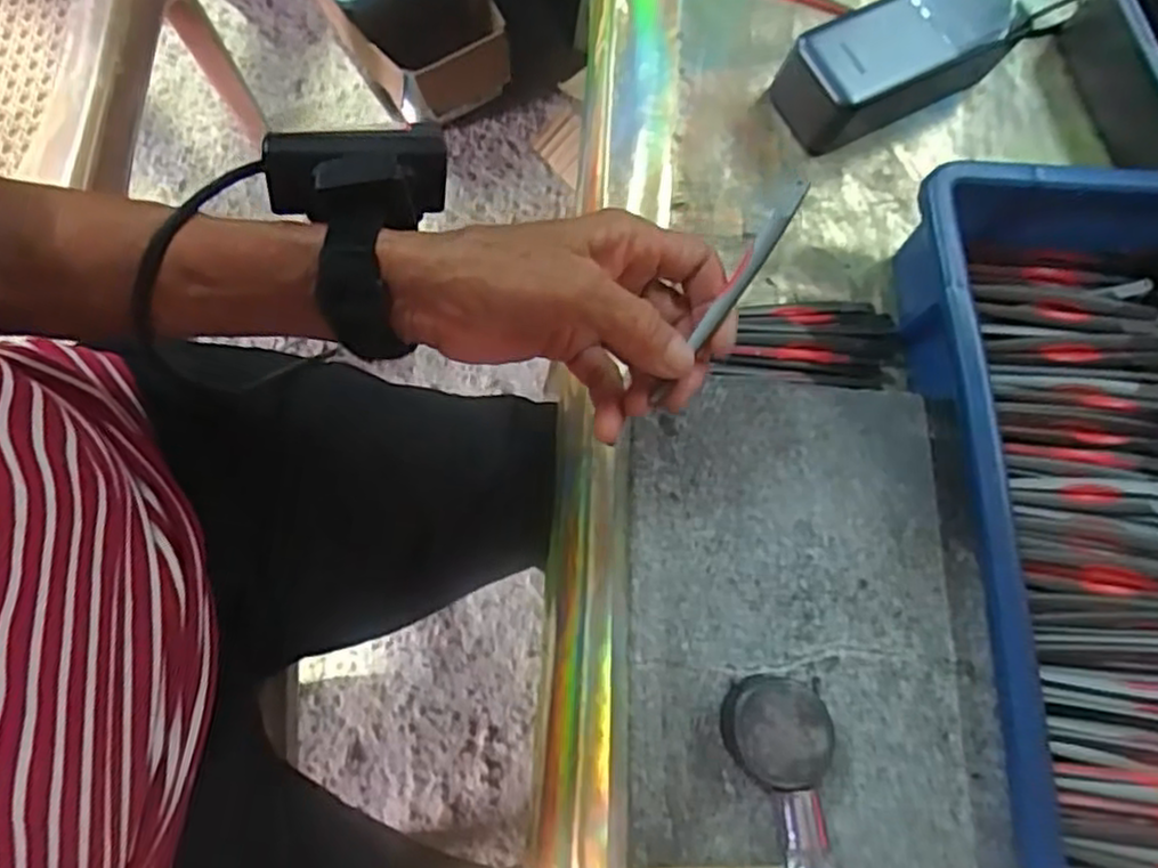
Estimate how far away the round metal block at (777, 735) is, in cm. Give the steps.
Endpoints: (777, 674), (777, 795)
Actual span ≈ 4.7 cm
Span in pixels = 795 − 674 = 121 px
Focal length ≈ 800 px
Distance from the camera = focal length × actual span / span in pixels = 800 × 4.7 / 121 = 31.1 cm
